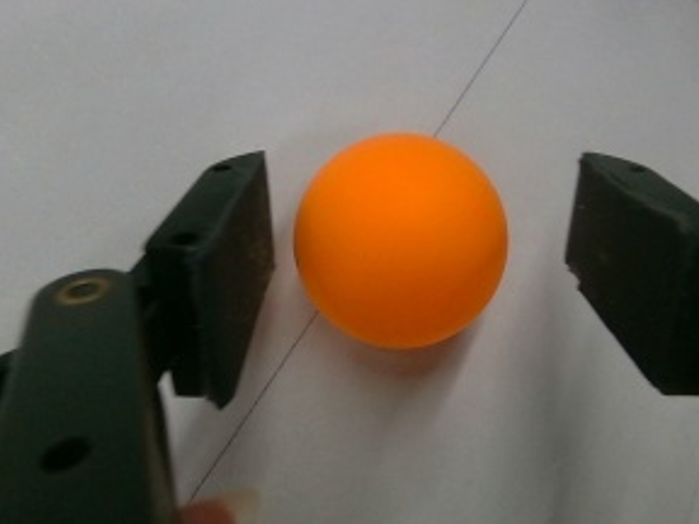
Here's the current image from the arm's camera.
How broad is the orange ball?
About 3.8 cm

